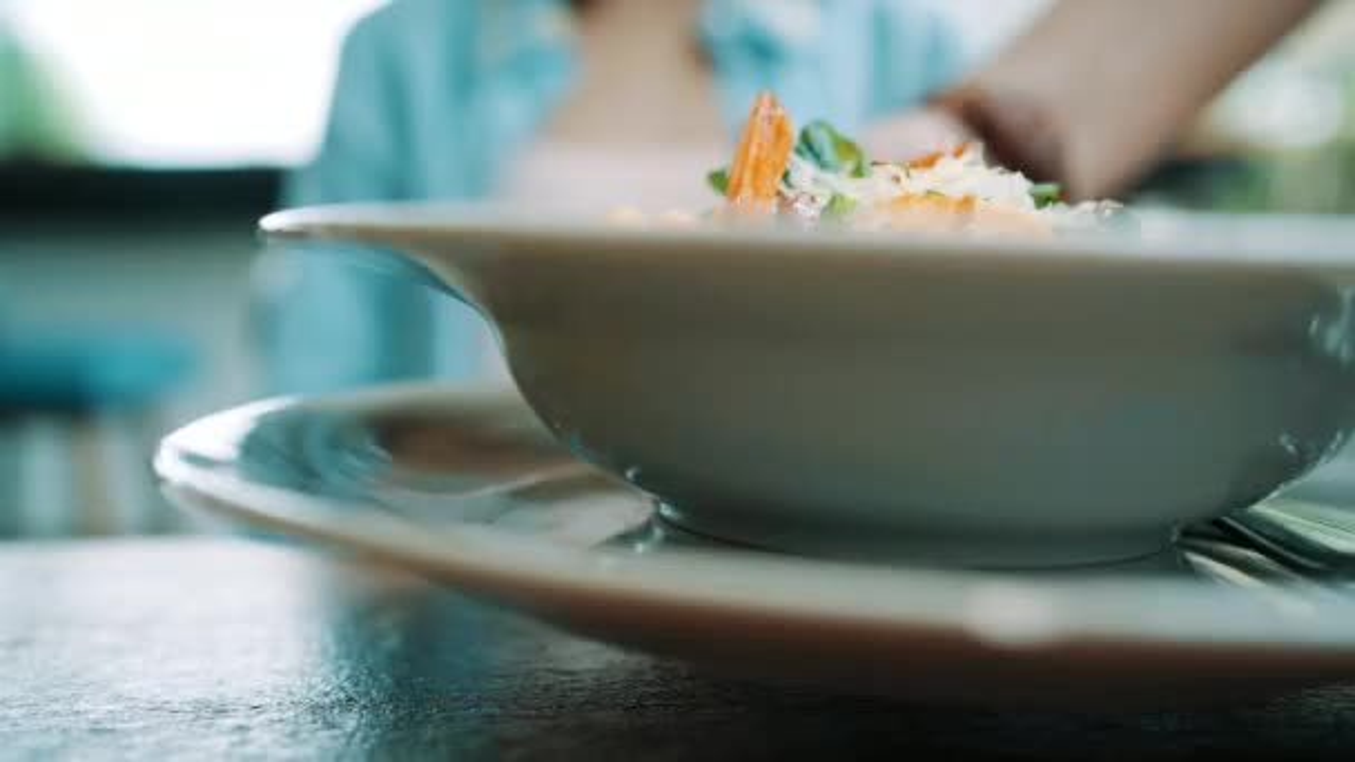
Set the gripper width for the shrimp at (x=761, y=157): how wide is it?
0.5 inches.
Estimate the distance between the camera and the green herb leaf at (x=832, y=150).
21.1 inches.
What is the direct line distance between the green herb leaf at (x=832, y=150) and the shrimp at (x=761, y=157)?
1.8 inches.
From the camera, how far is the shrimp at (x=761, y=157)?
19.5 inches.
